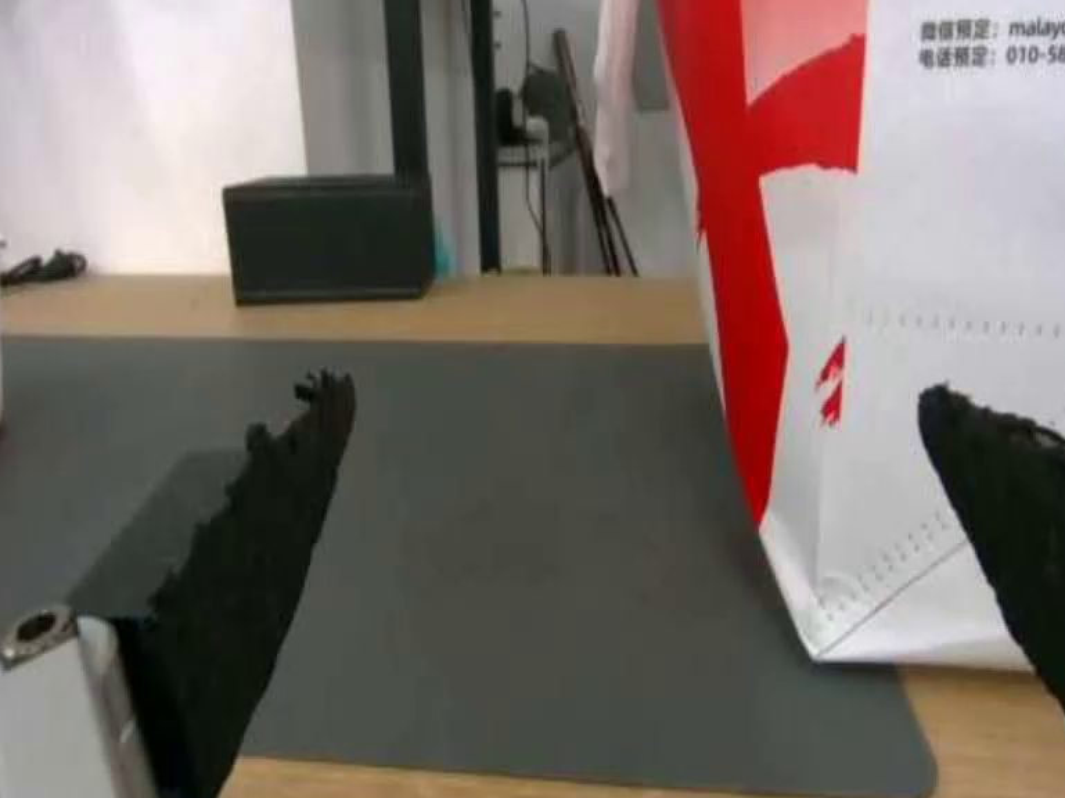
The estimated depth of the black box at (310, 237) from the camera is 0.715 m.
